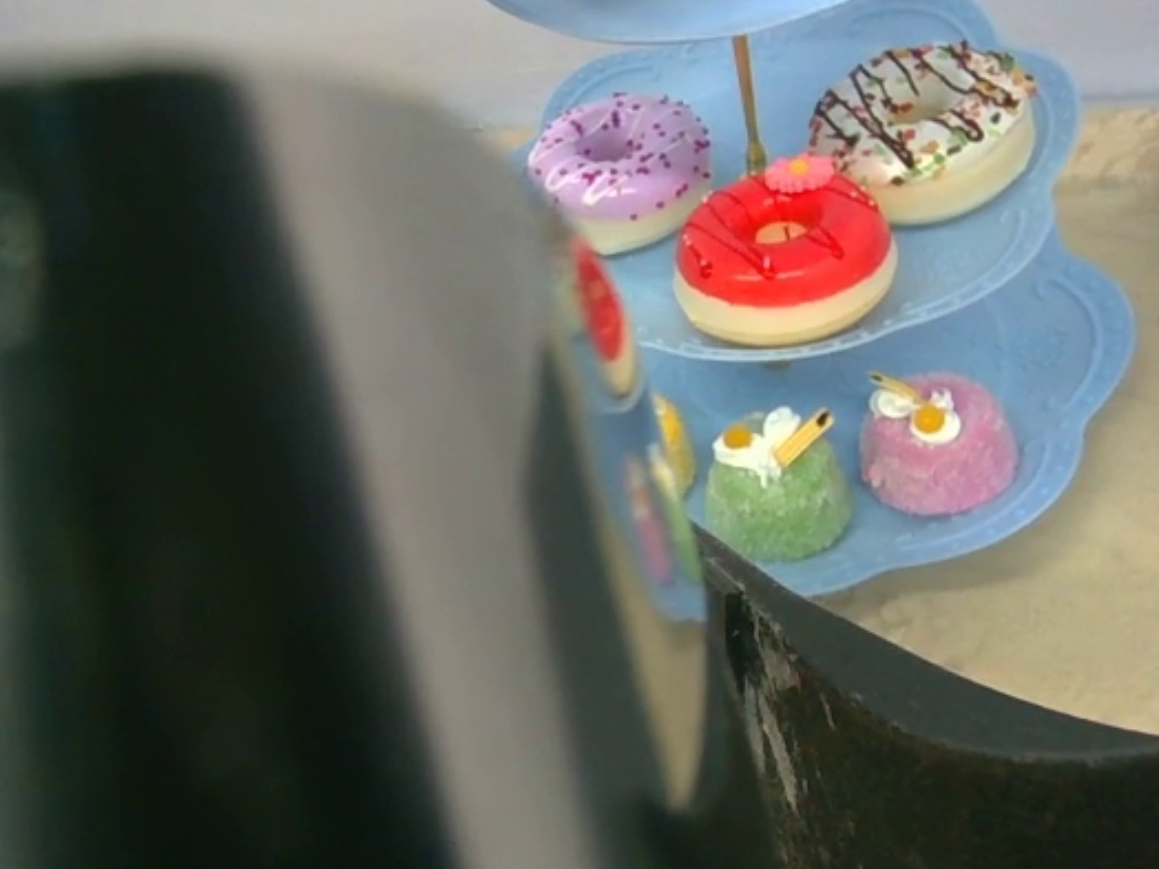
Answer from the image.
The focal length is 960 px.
[request] In a horizontally flipped print of this photo, which half, left or right, should you tell a friend to check for the red glazed doughnut located at (784,246)?
[reply] left
[request] Is the left half of the image free of the red glazed doughnut located at (784,246)?
[reply] yes
[request] In a horizontally flipped copy of this photo, which side of the pink cupcake located at (936,447) would the purple sprinkled doughnut located at (620,144) be on: right or left?
[reply] right
[request] In a 1x2 grid whose cells are indexed by decreasing x, which cell contains the pink cupcake located at (936,447), column 0 or column 1?
[reply] column 0
[request] If a hook dragged the green cupcake located at (781,485) horizontally until it lined up with the picture's centre, would it move right or left?
[reply] left
[request] To set a cup down right next to the green cupcake located at (781,485), which side of the image should it go on, right or left?
[reply] right
